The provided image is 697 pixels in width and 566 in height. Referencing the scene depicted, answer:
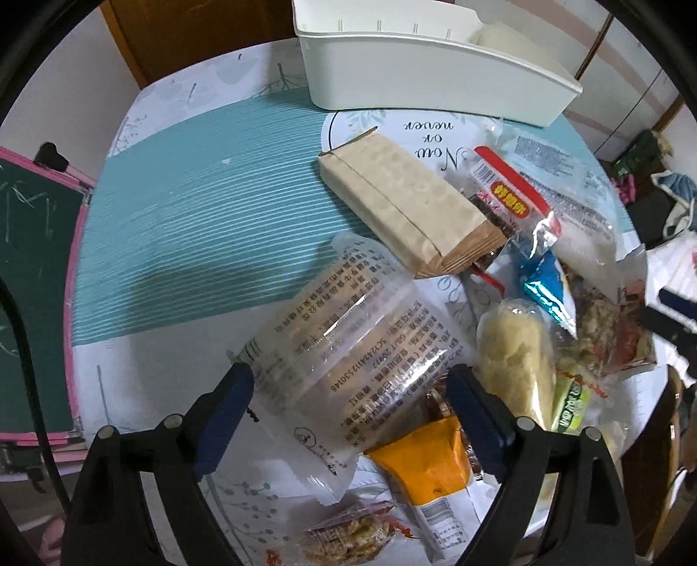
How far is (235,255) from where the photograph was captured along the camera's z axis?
16.7 cm

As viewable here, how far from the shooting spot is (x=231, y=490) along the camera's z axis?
0.418ft

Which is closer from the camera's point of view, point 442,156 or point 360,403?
point 360,403

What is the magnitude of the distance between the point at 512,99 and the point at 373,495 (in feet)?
1.194

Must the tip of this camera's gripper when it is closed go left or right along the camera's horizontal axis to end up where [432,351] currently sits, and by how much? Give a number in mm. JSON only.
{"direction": "right", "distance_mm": 39}

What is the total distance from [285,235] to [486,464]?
166 mm

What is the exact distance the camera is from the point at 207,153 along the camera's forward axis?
0.632 ft

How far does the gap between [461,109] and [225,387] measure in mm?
300

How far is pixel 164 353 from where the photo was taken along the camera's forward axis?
14.9cm

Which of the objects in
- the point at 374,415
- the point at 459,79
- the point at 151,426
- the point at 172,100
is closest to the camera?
the point at 374,415

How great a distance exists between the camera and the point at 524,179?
0.144m

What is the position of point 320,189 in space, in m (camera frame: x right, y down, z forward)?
(-0.019, -0.076, 0.181)

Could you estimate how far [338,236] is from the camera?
17.0cm

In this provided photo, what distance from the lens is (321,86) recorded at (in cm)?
17.4

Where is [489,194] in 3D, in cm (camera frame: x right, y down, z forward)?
(9.9, -6.9, 15.6)

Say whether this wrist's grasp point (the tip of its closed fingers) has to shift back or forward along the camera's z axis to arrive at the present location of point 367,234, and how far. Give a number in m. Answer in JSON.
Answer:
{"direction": "forward", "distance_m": 0.042}

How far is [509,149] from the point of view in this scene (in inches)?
6.49

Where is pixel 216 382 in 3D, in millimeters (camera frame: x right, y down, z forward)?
(-81, 54, 146)

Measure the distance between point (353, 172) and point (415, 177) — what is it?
0.040 meters

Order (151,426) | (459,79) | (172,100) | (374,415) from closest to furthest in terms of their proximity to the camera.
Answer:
(374,415)
(151,426)
(459,79)
(172,100)

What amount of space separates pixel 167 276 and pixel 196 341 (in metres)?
0.056

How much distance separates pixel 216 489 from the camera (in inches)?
4.99

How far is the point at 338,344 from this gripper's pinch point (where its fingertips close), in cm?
2.3

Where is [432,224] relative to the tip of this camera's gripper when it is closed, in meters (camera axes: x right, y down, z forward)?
(0.047, -0.073, 0.007)

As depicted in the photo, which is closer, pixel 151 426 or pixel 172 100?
pixel 151 426

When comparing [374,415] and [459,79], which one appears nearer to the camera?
[374,415]

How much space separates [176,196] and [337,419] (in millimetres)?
208
